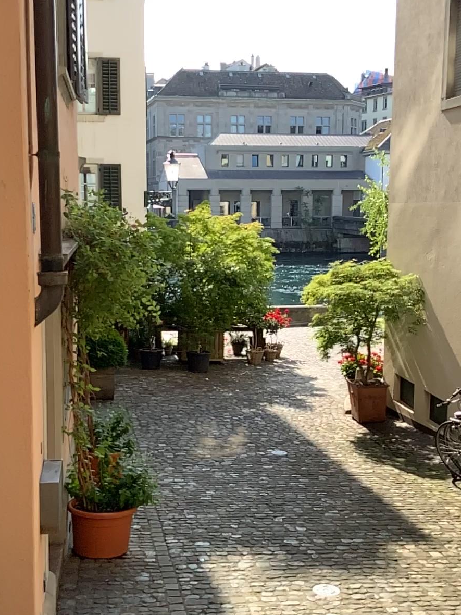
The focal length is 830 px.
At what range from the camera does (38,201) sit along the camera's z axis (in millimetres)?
3922

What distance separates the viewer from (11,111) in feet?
12.2

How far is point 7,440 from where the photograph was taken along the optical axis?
3913 mm

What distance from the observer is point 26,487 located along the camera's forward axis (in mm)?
4021
